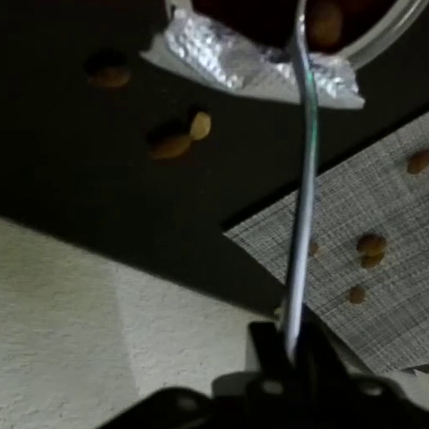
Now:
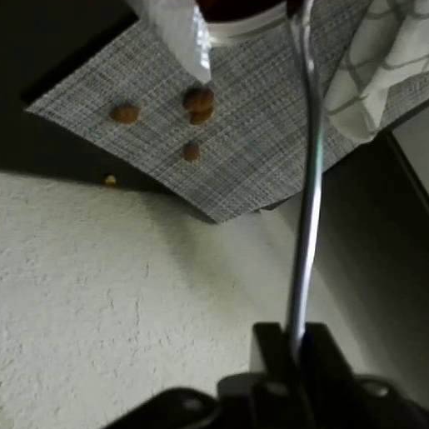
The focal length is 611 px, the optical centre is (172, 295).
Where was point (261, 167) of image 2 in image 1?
[422, 323]
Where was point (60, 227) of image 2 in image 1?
[231, 343]
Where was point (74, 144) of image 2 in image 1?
[255, 272]
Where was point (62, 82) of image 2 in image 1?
[258, 214]
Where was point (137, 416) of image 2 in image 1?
on the gripper
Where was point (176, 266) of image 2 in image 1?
hidden
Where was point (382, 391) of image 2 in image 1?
on the gripper
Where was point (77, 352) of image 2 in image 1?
out of view
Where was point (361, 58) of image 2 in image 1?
out of view
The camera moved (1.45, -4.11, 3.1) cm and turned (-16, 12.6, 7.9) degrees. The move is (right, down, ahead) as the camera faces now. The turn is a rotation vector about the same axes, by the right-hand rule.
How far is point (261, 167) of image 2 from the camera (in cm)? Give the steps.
In image 1: (422, 323)
Lens distortion: small
With the camera's turn undone = (422, 323) rotated by (16, -12.6, -7.9) degrees = (271, 128)
Disparity in y = 128 - 167 = -39 px
Pixels from centre = 128 - 295 = -167 px
Depth = (focal length · move down - pixels from centre · move ahead) / disparity = (611 · (-4.11) - (-167) · 3.1) / (-39) = (-2511.21 - (-517.7)) / (-39) = -1993.51 / (-39) = 51.1 cm
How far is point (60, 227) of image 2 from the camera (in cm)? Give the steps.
In image 1: (231, 343)
Lens distortion: small
With the camera's turn undone = (231, 343) rotated by (16, -12.6, -7.9) degrees = (90, 171)
Disparity in y = 171 - 227 = -56 px
Pixels from centre = 171 - 295 = -124 px
Depth = (focal length · move down - pixels from centre · move ahead) / disparity = (611 · (-4.11) - (-124) · 3.1) / (-56) = (-2511.21 - (-384.4)) / (-56) = -2126.81 / (-56) = 38.0 cm
